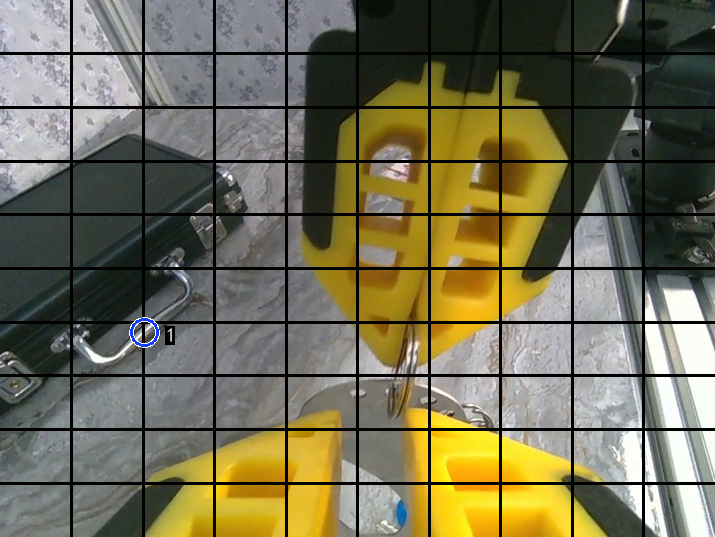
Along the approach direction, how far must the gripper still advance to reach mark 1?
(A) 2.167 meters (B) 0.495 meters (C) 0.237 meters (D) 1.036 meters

C

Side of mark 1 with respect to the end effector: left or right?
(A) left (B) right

A

